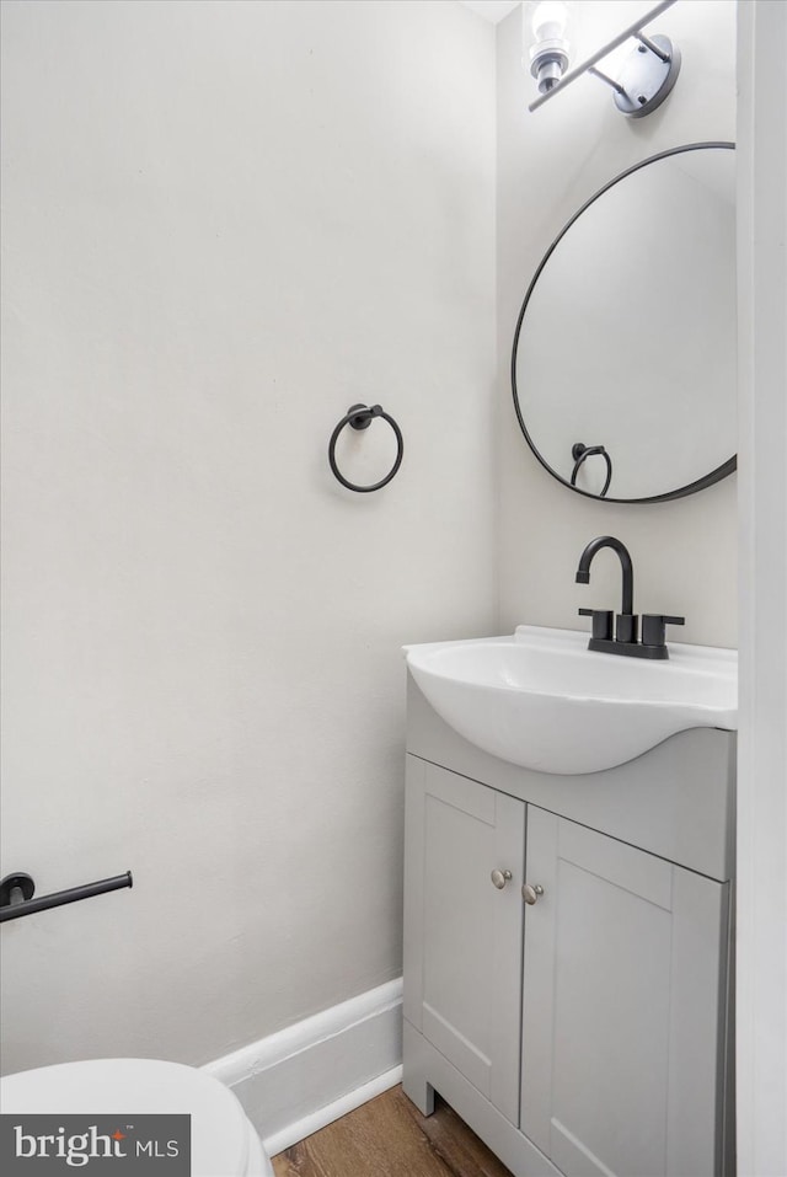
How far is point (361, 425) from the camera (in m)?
1.351
